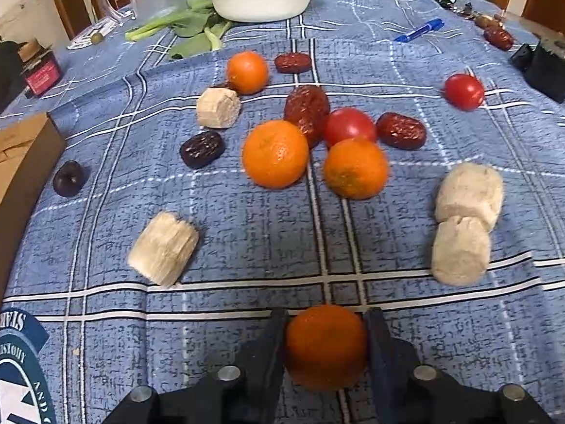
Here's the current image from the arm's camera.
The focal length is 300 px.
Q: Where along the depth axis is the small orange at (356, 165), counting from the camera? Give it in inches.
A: Approximately 5.4 inches.
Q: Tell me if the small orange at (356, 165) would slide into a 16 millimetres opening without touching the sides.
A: No.
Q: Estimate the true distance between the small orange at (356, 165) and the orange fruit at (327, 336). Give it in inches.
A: Approximately 3.1 inches.
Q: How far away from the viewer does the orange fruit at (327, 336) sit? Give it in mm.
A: Approximately 100 millimetres.
